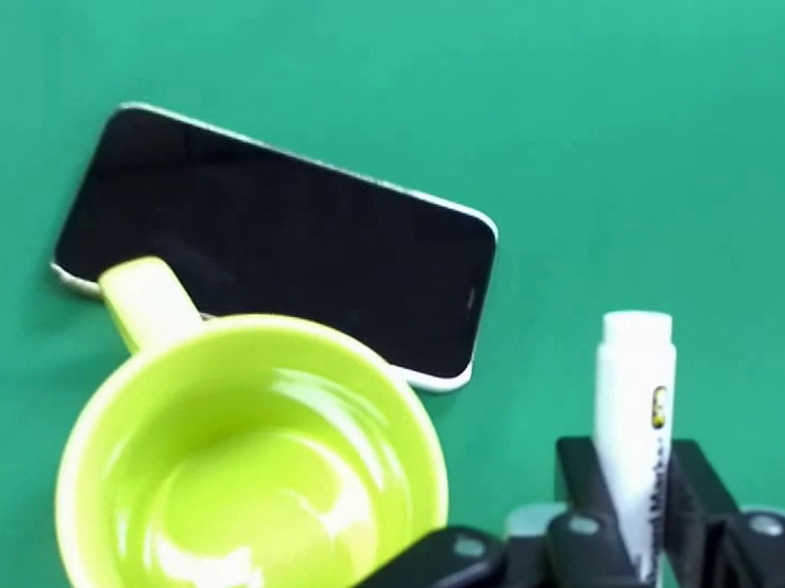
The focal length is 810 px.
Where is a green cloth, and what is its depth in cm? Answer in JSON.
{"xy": [696, 147], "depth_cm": 36.3}
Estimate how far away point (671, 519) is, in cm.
15.8
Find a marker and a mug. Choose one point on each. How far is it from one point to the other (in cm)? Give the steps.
Marker: at (632, 433), depth ~ 15.7 cm
Mug: at (250, 471), depth ~ 26.0 cm
Difference in the image plane ~ 10.6 cm
Depth difference = 26.0 - 15.7 = 10.3 cm
Straight-line distance = sqrt(difference in the image plane**2 + depth difference**2) = sqrt(10.6**2 + 10.3**2) = 14.8 cm
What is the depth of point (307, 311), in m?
0.290
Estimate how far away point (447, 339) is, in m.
0.302
